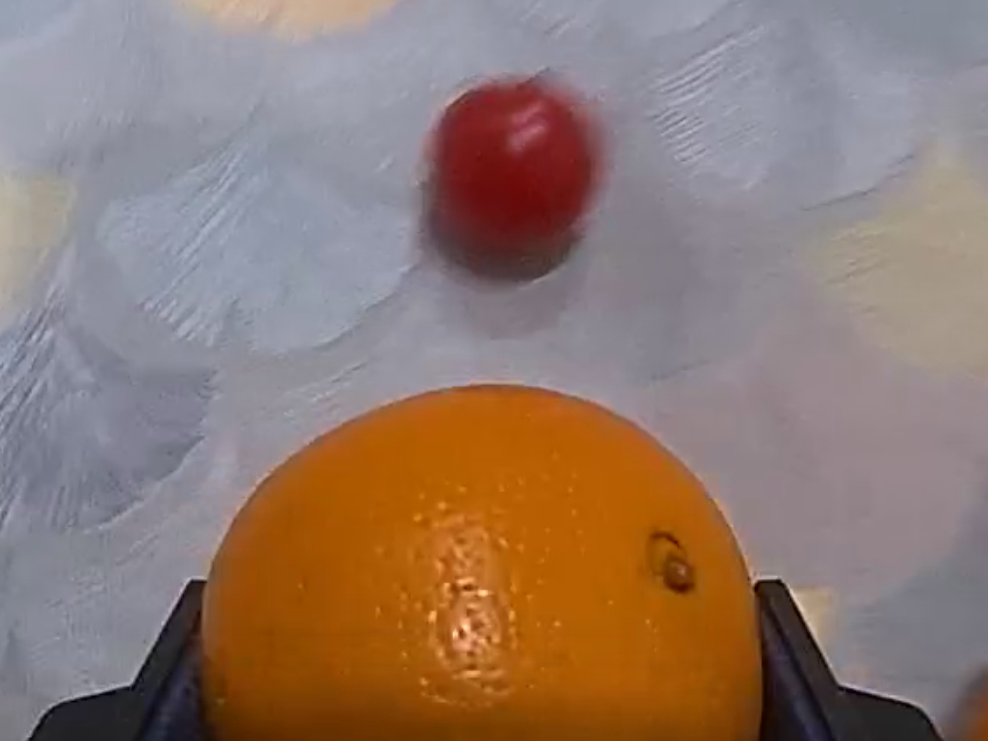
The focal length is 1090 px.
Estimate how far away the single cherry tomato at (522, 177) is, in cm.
17.5
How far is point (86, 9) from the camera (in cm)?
20.1
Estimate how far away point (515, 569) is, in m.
0.085
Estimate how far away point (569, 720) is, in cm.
8.2
